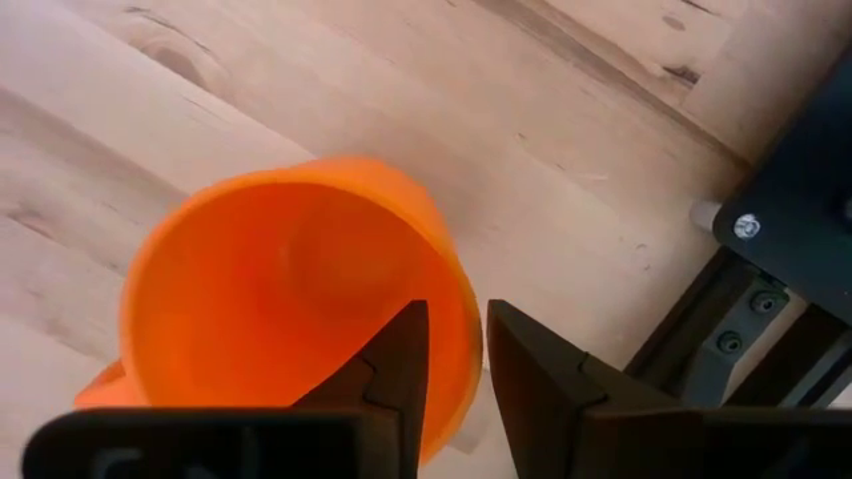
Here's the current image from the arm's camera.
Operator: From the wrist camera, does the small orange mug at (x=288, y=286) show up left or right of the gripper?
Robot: left
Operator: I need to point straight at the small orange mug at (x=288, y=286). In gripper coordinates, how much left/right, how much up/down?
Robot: 6.6 cm left, then 2.3 cm down
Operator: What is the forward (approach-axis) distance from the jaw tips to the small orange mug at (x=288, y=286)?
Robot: 6.4 cm
